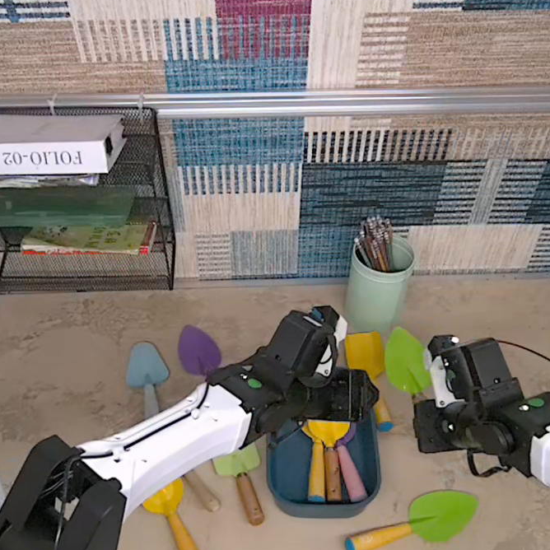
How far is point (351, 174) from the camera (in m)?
1.091
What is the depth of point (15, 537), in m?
0.510
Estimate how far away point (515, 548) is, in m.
0.897
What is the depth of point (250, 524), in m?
0.897
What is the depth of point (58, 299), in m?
1.219
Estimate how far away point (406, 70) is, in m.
0.941
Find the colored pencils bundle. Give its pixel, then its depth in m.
(375, 239), 1.052 m
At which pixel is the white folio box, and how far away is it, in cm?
(82, 145), 80.0 cm
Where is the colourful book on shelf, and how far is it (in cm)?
(117, 239), 102.6 cm
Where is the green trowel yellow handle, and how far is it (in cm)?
(436, 516), 92.8 cm
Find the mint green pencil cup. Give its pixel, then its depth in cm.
(377, 300), 109.1 cm
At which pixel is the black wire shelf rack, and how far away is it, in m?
(113, 232), 1.038 m
